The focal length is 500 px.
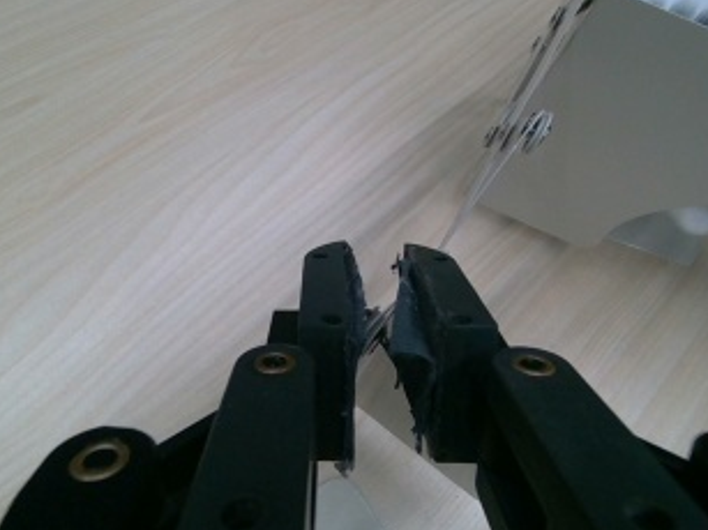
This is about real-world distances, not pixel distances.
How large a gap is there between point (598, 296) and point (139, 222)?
0.873 feet

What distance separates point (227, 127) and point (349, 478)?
216 mm

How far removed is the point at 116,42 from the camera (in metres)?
0.331

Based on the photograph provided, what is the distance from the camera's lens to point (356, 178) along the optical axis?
1.009 feet

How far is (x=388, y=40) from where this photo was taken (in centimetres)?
36.1

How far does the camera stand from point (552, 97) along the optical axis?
20.1cm

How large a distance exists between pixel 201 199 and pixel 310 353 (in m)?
0.230

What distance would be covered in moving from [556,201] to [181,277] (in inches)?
7.83

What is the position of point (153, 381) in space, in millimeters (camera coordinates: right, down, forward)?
(-100, 58, 244)

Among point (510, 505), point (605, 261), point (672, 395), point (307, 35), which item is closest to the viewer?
point (510, 505)

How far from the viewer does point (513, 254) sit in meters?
0.299

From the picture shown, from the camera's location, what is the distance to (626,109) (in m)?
0.190

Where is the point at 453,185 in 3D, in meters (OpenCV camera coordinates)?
(0.061, -0.050, 0.314)

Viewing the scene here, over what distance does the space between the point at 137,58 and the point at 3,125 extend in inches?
3.65

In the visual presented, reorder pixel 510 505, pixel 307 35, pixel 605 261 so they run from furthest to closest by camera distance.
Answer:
pixel 307 35
pixel 605 261
pixel 510 505

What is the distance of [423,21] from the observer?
1.223 ft

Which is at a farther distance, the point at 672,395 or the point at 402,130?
the point at 402,130

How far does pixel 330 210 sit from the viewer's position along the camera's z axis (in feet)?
0.972

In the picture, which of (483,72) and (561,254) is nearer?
(561,254)

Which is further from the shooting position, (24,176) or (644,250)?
(644,250)

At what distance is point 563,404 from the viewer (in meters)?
0.065

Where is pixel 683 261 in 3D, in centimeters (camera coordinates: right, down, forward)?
(20.1, -0.2, 31.2)

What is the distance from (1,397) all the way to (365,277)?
19.0 cm
